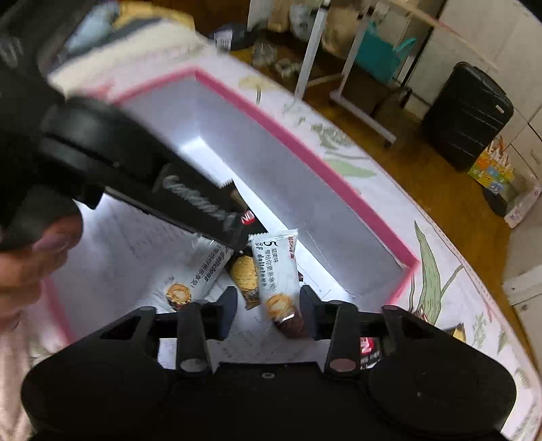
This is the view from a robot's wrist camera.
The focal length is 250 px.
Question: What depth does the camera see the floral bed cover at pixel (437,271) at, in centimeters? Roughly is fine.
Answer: Roughly 28 centimeters.

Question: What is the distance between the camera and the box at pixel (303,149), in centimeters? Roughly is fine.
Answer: Roughly 19 centimeters.

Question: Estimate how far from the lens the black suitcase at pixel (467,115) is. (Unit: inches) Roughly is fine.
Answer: Roughly 33 inches.

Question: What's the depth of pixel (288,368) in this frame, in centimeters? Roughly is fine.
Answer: Roughly 6 centimeters.

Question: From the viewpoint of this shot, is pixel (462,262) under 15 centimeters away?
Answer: No.

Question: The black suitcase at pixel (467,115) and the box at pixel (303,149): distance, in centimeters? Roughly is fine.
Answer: Roughly 127 centimeters.

